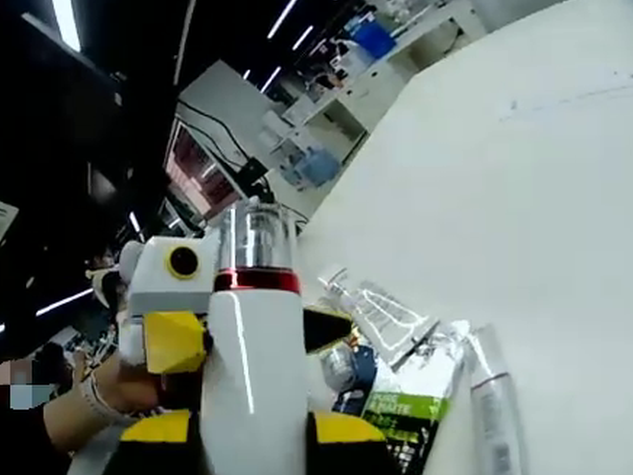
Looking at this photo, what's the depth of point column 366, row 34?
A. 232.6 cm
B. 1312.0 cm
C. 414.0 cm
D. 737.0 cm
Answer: A
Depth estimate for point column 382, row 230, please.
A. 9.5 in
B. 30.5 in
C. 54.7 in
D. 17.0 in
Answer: D
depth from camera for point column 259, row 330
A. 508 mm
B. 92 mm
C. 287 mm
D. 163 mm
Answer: B
